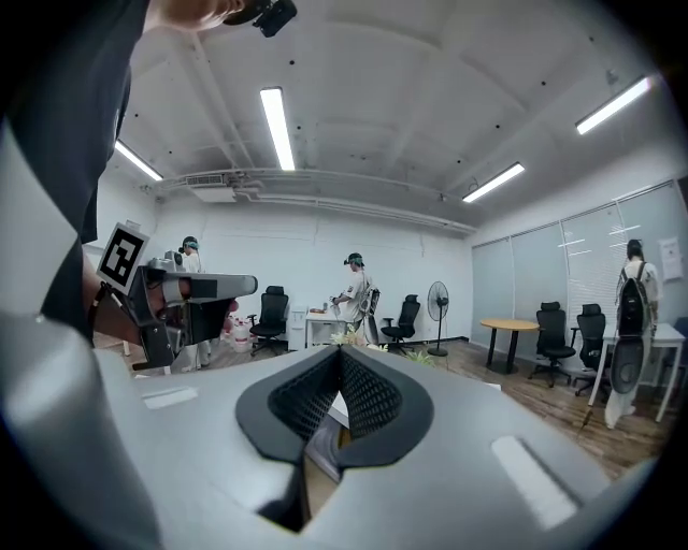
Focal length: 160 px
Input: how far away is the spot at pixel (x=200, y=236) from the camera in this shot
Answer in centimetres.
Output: It's roughly 310.0 cm from the lens.
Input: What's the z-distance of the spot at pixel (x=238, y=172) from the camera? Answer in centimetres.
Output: About 255.2 cm.
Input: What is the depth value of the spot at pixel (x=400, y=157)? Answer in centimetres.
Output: 279.8 cm, roughly.
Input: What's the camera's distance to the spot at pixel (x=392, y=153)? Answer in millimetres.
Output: Looks like 2665 mm.
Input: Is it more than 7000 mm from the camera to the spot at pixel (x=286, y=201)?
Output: No
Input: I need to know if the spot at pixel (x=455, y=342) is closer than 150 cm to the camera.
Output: No
